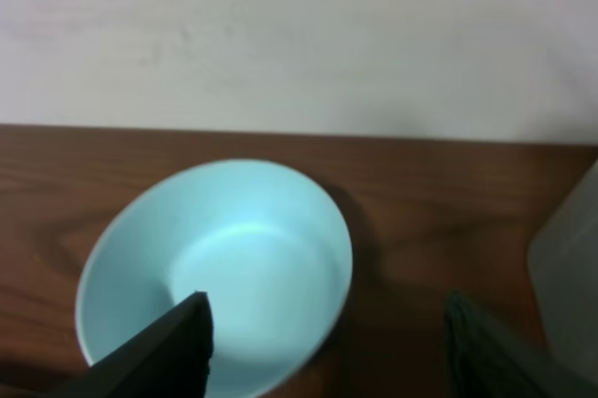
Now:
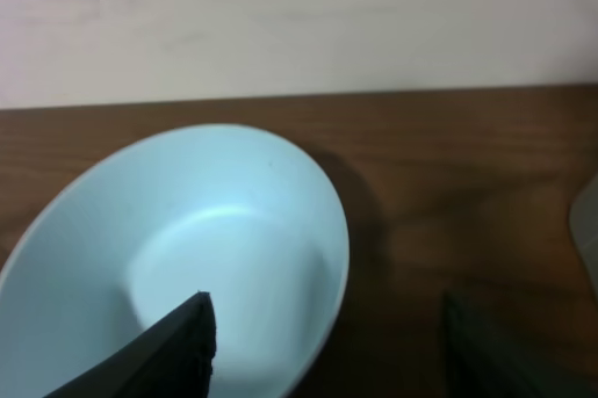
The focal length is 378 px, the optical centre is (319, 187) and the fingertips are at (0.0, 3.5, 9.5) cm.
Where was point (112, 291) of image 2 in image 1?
[157, 287]
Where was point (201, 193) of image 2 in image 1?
[233, 212]
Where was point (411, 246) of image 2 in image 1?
[401, 267]
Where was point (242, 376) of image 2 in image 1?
[262, 358]
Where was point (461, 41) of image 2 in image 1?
[450, 102]
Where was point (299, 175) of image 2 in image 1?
[315, 206]
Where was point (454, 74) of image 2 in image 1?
[444, 128]
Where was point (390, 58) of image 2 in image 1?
[391, 111]
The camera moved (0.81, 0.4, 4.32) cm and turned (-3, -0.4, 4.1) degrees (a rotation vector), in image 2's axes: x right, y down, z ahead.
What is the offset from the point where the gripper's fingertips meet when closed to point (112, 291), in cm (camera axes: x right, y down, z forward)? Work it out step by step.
Match in image 1: (157, 287)
Lens distortion: small
With the camera's turn undone = (157, 287) rotated by (3, 0.4, -4.1) degrees = (169, 277)
Shift in x = 169 − 112 = 57 px
Pixels from centre = 169 − 319 = -150 px
Depth = (focal length × move right − pixels from centre × move ahead) ÷ shift = (378 × 0.81 − (-150) × 4.32) ÷ 57 = (306.18 − (-648)) ÷ 57 = 954.18 ÷ 57 = 16.7 cm
Right of the camera = (x − centre x) × depth ÷ focal length = (112 − 319) × 16.7 ÷ 378 = -9.1 cm
Down from the camera = (y − centre y) × depth ÷ focal length = (291 − 187) × 16.7 ÷ 378 = 4.6 cm
Offset = (right, down, depth) − fingertips = (-9.1, 4.6, 16.7) − (0.0, 3.5, 9.5) = (-9.1, 1.1, 7.2) cm
If I closed now, would that point be between the fingertips? no
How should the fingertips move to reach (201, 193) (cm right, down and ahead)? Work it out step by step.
Match in image 1: (233, 212)
Lens distortion: small
With the camera's turn undone = (233, 212) rotated by (3, 0.4, -4.1) degrees = (237, 198)
Shift in x = 237 − 201 = 36 px
Pixels from centre = 237 − 319 = -82 px
Depth = (focal length × move right − pixels from centre × move ahead) ÷ shift = (378 × 0.81 − (-82) × 4.32) ÷ 36 = (306.18 − (-354.24)) ÷ 36 = 660.42 ÷ 36 = 18.3 cm
Right of the camera = (x − centre x) × depth ÷ focal length = (201 − 319) × 18.3 ÷ 378 = -5.7 cm
Down from the camera = (y − centre y) × depth ÷ focal length = (193 − 187) × 18.3 ÷ 378 = 0.3 cm
Offset = (right, down, depth) − fingertips = (-5.7, 0.3, 18.3) − (0.0, 3.5, 9.5) = (-5.7, -3.2, 8.8) cm
If I closed now, would that point be between the fingertips? no
